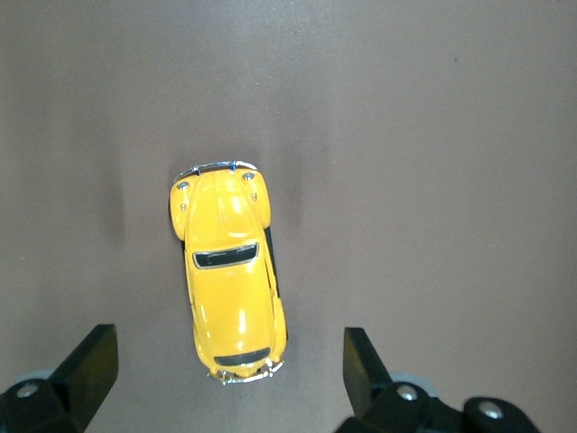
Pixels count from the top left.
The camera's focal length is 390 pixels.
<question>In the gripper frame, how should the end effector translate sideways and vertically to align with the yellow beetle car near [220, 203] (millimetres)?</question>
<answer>It's 7 mm left and 54 mm up.</answer>
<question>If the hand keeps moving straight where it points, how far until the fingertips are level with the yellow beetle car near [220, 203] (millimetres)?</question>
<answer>Looks like 18 mm.</answer>
